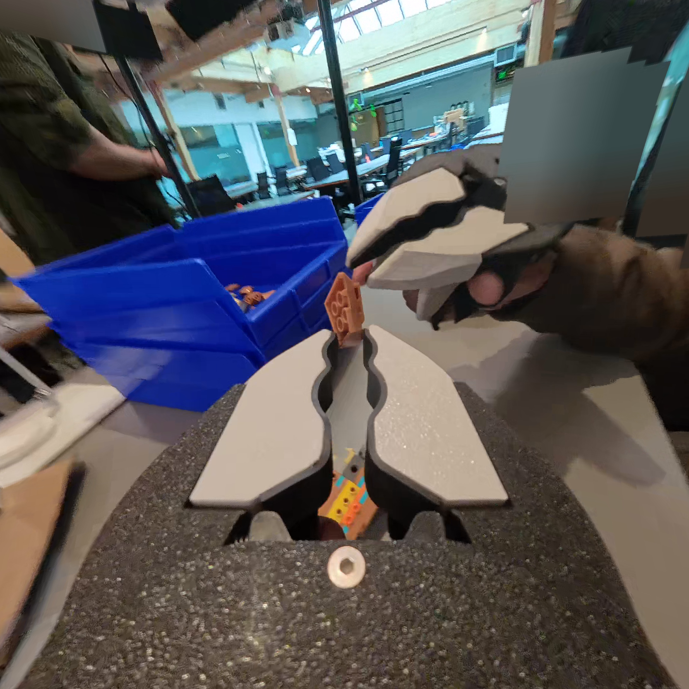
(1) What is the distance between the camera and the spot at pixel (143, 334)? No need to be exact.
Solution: ~30 cm
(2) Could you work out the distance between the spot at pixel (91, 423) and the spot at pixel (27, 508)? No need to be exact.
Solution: ~12 cm
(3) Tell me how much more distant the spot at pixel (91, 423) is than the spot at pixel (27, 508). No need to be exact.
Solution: ~10 cm
